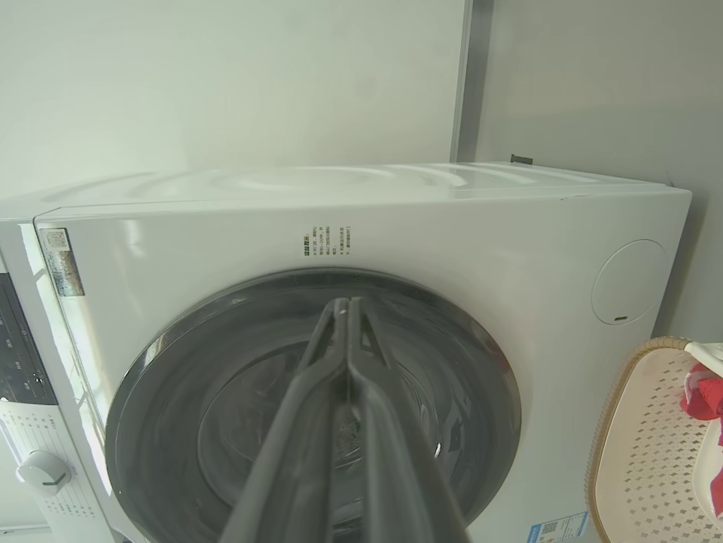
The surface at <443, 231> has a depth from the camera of 16.3 in.
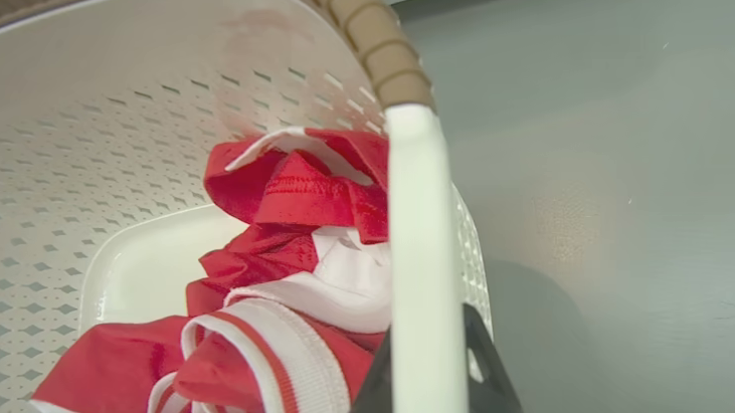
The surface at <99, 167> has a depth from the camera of 10.4 in.
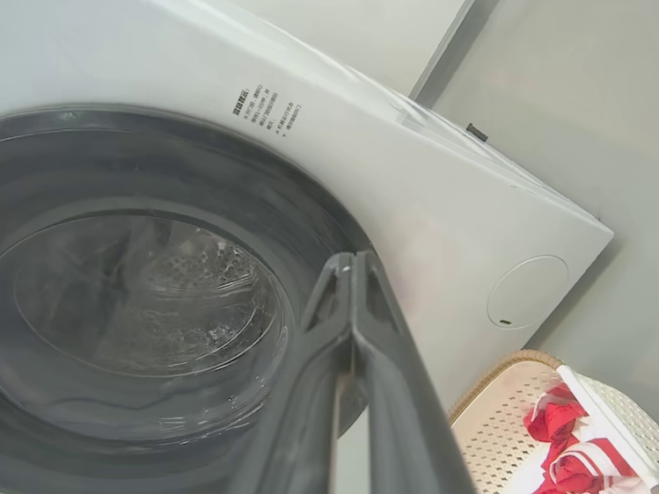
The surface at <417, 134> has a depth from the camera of 16.1 in.
